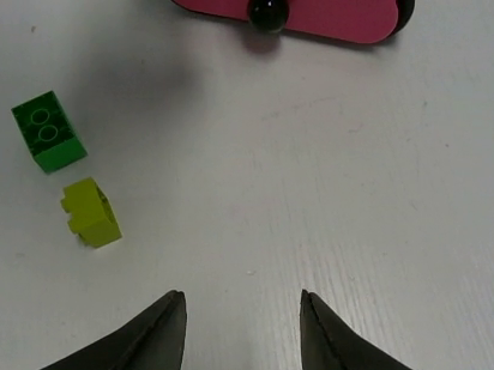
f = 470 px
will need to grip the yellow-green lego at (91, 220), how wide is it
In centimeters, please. 2.7 cm or so.
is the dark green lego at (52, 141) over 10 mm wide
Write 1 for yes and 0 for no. 1
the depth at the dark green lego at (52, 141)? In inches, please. Its depth is about 12.4 in.
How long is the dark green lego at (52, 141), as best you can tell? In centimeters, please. It's 5.3 cm long.
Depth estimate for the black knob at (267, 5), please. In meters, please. 0.325 m or so.
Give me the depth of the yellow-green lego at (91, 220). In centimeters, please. I'd say 28.2 cm.
